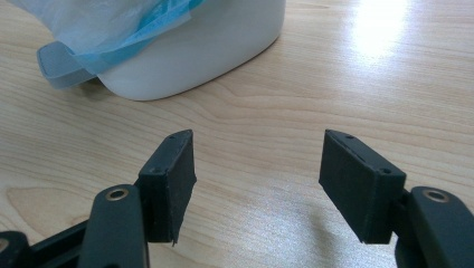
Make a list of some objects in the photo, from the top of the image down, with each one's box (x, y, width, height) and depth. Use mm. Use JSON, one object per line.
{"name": "blue plastic bag", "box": [9, 0, 196, 74], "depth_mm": 135}
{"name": "white trash bin", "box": [9, 0, 276, 100], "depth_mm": 170}

